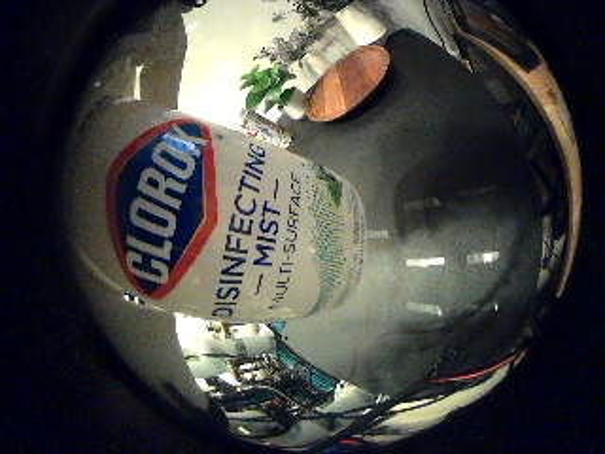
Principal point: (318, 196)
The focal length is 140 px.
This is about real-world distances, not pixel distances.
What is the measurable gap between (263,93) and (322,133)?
21.6 centimetres

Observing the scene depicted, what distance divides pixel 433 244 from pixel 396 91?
27.6 cm

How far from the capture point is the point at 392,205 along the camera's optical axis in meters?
0.193

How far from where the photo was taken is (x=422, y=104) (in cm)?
18.2

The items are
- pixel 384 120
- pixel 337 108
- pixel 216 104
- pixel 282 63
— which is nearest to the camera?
pixel 384 120

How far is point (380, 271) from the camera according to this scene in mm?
177

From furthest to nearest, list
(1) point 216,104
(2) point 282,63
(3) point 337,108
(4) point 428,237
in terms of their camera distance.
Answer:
(1) point 216,104 → (2) point 282,63 → (3) point 337,108 → (4) point 428,237

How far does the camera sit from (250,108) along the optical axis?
0.364 meters

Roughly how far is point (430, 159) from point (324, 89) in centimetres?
33.3

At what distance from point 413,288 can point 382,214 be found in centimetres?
11.2

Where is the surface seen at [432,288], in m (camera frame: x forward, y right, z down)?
(0.122, 0.135, 0.119)

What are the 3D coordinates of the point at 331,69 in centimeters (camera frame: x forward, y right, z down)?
(35.6, 3.2, -37.9)

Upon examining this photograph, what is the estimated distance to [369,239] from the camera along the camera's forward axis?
8.05 inches

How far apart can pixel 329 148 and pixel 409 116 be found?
182 millimetres

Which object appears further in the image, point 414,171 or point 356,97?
point 356,97

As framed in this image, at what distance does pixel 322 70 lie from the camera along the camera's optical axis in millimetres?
381

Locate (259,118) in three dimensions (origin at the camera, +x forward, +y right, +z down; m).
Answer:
(0.402, -0.196, -0.232)

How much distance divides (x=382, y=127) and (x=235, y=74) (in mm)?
780

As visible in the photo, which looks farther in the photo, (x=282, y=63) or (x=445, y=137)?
(x=282, y=63)

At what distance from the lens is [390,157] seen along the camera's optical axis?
0.694 ft

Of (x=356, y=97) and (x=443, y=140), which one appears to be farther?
(x=356, y=97)

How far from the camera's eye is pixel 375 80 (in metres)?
0.226

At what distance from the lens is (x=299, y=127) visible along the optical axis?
0.464 meters
